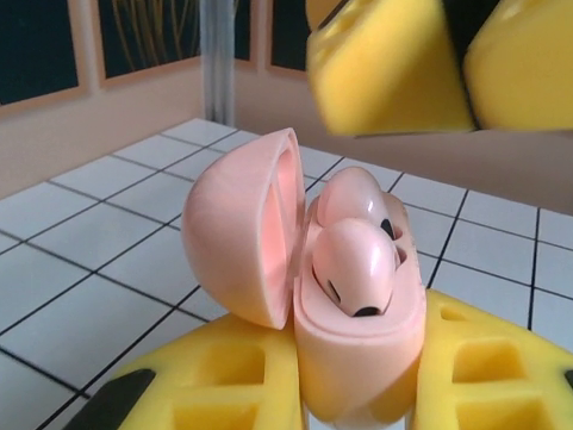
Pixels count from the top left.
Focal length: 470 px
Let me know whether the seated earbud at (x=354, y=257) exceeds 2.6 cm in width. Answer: no
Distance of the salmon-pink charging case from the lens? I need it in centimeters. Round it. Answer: Somewhere near 6 cm.
